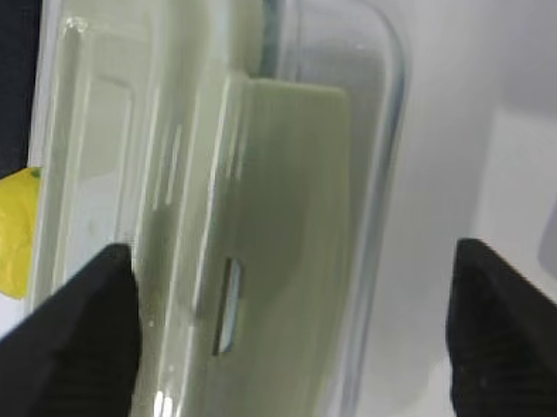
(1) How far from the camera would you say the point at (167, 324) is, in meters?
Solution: 0.137 meters.
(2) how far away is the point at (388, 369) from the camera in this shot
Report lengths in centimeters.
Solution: 17.7 centimeters.
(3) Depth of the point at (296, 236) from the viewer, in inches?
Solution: 5.5 inches.
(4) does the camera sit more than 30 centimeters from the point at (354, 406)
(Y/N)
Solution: N.
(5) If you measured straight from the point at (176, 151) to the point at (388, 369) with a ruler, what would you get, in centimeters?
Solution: 8.1 centimeters.
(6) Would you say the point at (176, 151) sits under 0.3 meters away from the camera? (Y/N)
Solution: Y.
